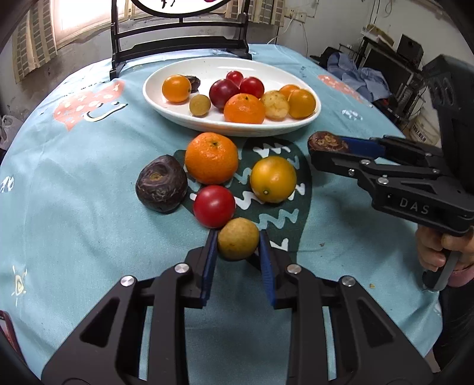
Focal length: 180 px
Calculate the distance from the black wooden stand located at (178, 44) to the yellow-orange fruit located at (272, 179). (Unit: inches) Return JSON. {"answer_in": 18.1}
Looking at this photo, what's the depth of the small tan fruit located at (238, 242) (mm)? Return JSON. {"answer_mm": 110}
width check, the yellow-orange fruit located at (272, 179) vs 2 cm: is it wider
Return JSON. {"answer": true}
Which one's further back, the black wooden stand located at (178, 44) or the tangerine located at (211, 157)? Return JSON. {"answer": "black wooden stand"}
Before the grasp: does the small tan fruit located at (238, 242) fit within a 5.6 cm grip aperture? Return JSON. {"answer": true}
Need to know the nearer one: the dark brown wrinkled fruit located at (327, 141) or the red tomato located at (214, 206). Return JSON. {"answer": "red tomato"}
